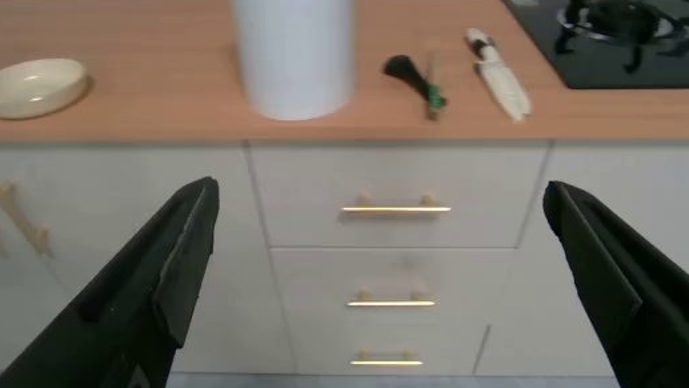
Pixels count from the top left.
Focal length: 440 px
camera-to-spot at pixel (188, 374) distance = 108 cm
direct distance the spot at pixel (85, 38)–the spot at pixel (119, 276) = 83 cm
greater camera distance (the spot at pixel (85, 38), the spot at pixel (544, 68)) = The spot at pixel (85, 38)
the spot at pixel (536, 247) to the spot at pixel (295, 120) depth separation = 15 cm
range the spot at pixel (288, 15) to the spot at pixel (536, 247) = 49 cm
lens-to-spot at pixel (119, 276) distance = 10 cm
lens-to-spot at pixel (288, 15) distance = 45 cm
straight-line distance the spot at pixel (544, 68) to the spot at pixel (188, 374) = 103 cm
